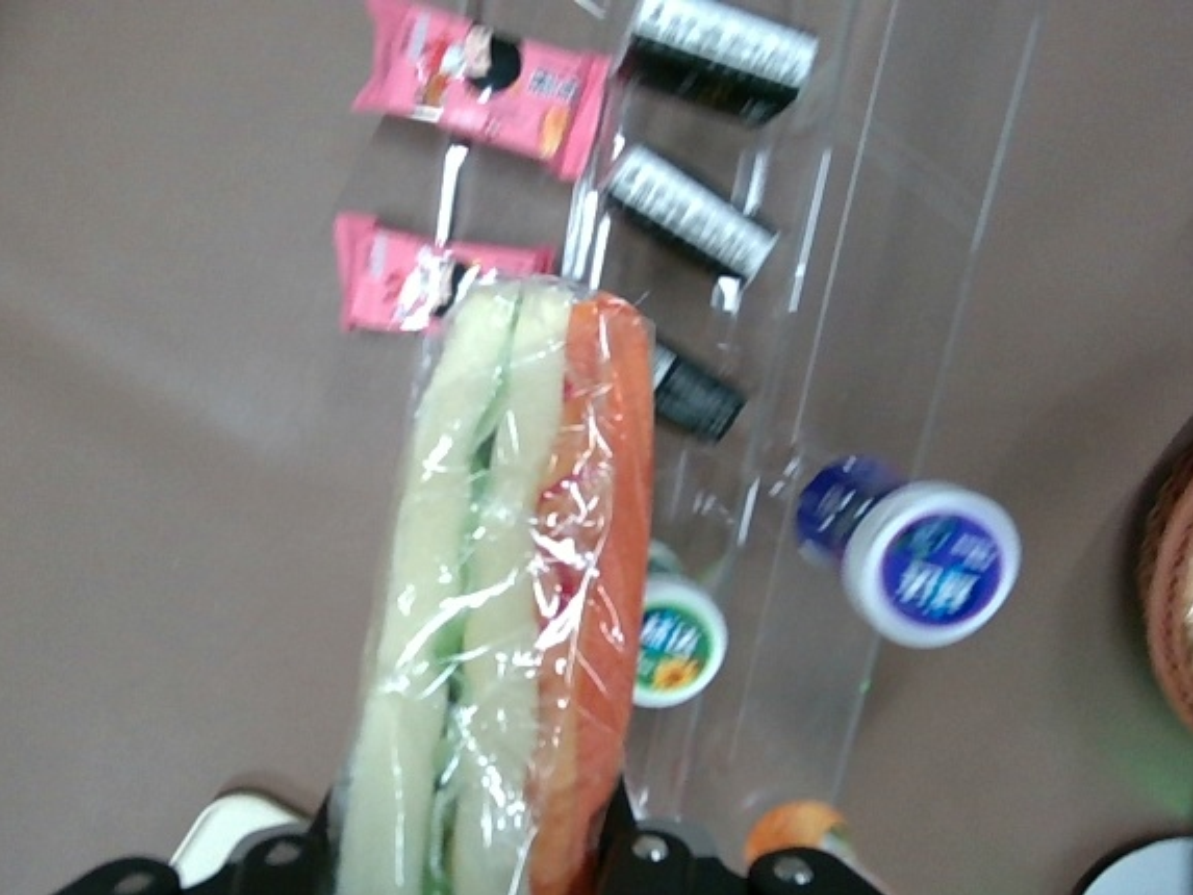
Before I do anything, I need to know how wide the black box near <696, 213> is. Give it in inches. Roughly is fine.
1 in
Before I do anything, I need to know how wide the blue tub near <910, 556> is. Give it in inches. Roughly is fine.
2 in
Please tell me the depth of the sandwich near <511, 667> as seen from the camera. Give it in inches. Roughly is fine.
5 in
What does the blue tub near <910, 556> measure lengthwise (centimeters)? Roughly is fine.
9 cm
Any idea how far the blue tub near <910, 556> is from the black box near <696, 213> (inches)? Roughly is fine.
6 in
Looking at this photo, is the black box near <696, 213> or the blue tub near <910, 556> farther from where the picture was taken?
the black box
